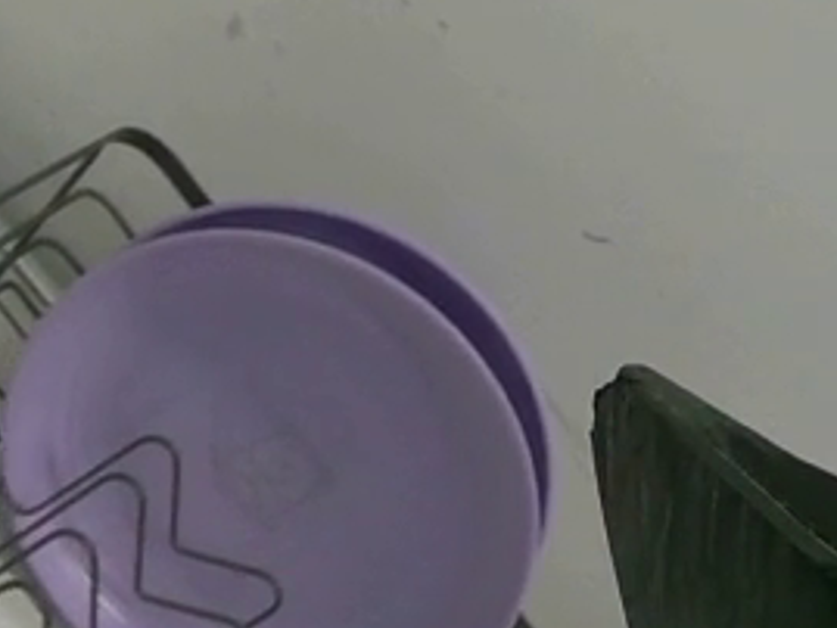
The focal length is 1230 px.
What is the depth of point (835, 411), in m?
0.523
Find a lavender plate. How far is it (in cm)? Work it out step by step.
Location: (328, 436)
Edges: (31, 345), (518, 615)
Apparent size = √((518 − 31)² + (615 − 345)²) = 557 px
Physical size ≈ 19.8 cm
Distance = focal length × physical size ÷ apparent size = 1230 × 19.8 ÷ 557 = 43.7 cm
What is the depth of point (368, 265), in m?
0.418
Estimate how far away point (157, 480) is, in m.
0.456
